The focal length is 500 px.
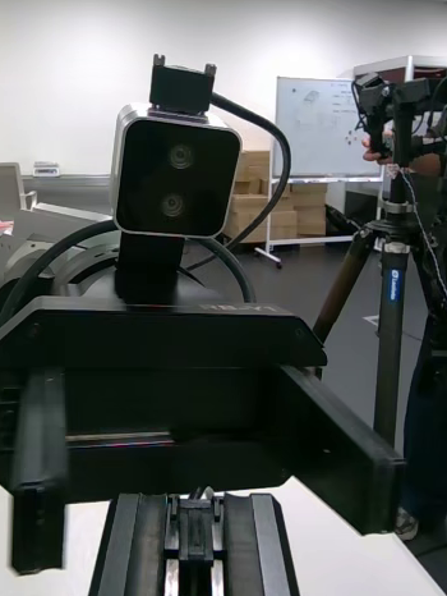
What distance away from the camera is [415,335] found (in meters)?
3.177

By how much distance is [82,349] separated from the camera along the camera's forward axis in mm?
157

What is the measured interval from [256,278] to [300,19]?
3009 millimetres

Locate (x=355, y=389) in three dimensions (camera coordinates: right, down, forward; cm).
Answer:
(65.9, 45.3, 257.8)

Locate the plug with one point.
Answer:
[196, 535]

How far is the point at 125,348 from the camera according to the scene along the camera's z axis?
161 mm

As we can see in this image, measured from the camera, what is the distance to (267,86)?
5.283m

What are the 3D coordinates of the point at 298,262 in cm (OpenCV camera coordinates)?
(71.1, -34.3, 484.0)

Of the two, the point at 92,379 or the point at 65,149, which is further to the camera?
the point at 65,149

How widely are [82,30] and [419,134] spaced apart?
180.62 inches

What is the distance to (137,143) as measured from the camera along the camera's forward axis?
0.162 meters

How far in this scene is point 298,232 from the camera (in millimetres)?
5272

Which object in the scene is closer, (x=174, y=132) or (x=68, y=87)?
(x=174, y=132)

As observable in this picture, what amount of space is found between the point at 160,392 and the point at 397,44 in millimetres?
6554

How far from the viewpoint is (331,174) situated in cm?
485.9

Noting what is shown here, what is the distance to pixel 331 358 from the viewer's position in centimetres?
291.0

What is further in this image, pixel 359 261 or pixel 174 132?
pixel 359 261

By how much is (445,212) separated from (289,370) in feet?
2.630
